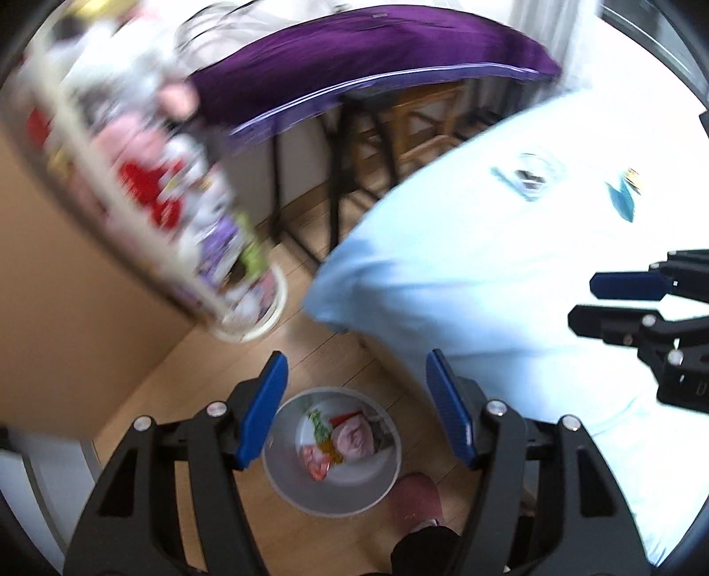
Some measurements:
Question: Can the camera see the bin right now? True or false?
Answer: true

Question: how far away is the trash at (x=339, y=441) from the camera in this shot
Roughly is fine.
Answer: ~563 millimetres

